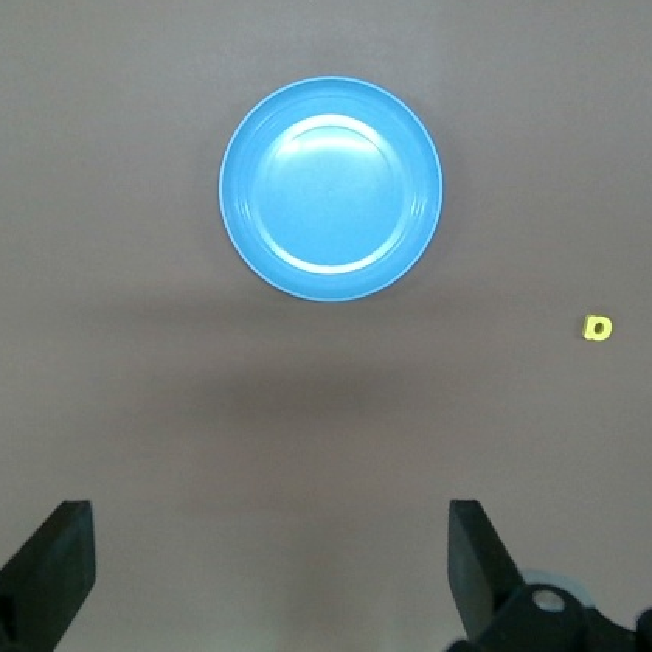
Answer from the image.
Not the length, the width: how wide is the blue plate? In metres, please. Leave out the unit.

0.197

